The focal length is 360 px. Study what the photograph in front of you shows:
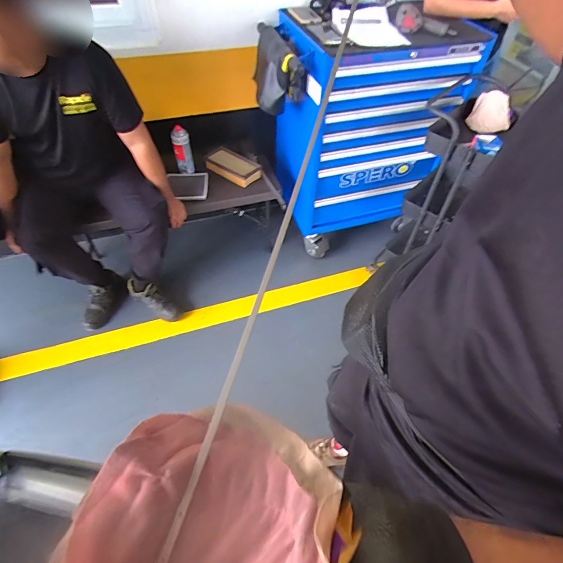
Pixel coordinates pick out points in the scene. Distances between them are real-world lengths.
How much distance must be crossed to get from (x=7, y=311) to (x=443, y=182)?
6.039 feet

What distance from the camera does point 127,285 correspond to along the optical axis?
157.9 centimetres

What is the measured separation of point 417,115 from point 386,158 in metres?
0.202

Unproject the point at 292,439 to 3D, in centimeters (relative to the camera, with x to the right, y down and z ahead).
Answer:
(0.7, 10.8, 24.5)

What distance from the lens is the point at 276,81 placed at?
3.976 feet

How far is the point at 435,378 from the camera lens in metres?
0.325

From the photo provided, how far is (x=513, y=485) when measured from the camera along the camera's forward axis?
28.6 centimetres

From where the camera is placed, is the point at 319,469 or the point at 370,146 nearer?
the point at 319,469

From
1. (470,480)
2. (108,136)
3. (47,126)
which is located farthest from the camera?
(108,136)

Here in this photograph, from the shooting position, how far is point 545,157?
0.743ft

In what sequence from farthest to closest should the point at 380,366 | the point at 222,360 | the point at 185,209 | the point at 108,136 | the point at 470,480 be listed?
the point at 222,360
the point at 185,209
the point at 108,136
the point at 380,366
the point at 470,480

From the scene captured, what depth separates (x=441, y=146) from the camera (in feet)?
4.077

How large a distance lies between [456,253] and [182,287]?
1.502 metres

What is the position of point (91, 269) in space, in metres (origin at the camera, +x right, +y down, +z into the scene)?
(-0.785, -0.050, 1.471)

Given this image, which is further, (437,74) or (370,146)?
(370,146)

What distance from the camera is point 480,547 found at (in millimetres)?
205

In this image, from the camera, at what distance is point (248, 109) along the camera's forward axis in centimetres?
163.0

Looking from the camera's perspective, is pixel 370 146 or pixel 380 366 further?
pixel 370 146

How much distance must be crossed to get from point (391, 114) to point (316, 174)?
0.355 metres

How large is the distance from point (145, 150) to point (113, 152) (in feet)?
0.364

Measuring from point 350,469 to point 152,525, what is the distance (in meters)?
0.501

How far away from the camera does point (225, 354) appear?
164.1cm

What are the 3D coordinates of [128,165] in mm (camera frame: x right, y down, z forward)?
(-577, -438, 1343)
